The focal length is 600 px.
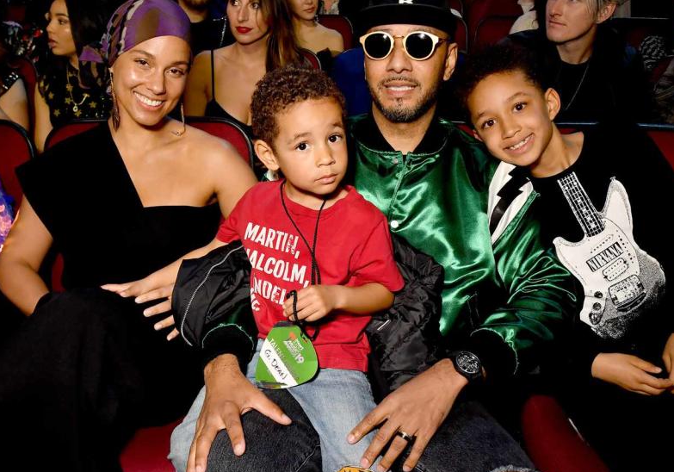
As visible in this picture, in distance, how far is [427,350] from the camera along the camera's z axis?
5.60ft

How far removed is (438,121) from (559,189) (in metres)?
0.47

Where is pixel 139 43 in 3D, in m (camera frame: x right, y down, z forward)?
(-0.64, -0.63, 1.97)

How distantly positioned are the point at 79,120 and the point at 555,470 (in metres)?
2.03

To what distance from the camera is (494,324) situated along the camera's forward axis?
1679 millimetres

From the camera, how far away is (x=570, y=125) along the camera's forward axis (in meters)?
2.05

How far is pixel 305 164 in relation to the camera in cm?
166

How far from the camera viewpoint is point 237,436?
1456 millimetres

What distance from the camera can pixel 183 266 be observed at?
176cm

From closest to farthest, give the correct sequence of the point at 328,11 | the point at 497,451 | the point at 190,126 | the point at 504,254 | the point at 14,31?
the point at 497,451 → the point at 504,254 → the point at 190,126 → the point at 14,31 → the point at 328,11

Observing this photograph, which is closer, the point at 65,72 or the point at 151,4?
the point at 151,4

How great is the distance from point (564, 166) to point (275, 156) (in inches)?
34.7

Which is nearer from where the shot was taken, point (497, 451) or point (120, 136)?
point (497, 451)

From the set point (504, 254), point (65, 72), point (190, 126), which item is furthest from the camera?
point (65, 72)

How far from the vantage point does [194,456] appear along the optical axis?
1465 mm

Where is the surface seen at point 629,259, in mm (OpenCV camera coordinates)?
(842, 68, 1728)

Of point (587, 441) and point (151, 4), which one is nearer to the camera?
point (587, 441)

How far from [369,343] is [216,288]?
1.52 feet

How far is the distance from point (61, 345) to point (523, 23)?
3.68 m

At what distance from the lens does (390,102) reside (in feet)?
6.52

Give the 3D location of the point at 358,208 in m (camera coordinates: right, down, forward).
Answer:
(0.06, -0.08, 1.71)

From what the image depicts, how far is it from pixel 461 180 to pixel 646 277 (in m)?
0.61

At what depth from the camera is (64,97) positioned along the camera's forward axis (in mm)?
3478
